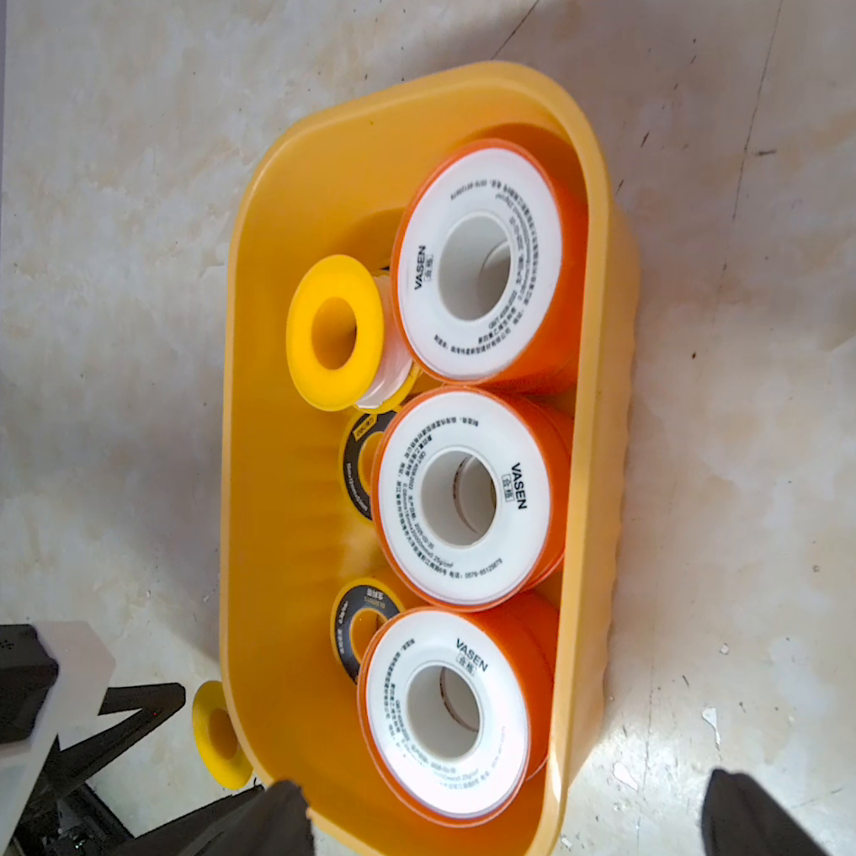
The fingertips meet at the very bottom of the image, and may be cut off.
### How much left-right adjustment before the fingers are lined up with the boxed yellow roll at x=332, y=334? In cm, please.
7.8 centimeters to the left

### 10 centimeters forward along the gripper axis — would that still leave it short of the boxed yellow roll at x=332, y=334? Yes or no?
Yes

